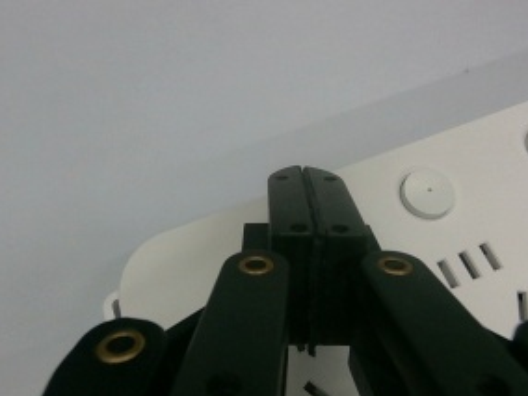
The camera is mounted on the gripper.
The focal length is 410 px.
In a 1x2 grid whose cells are indexed by increasing x, which cell contains the round button at (x=426, y=194), column 1 or column 0?
1. column 0 2. column 1
=> 2. column 1
Hit the round button at (x=426, y=194) from its right side, as seen in the image: would it move toward the picture's middle?
1. yes 2. no
=> 1. yes
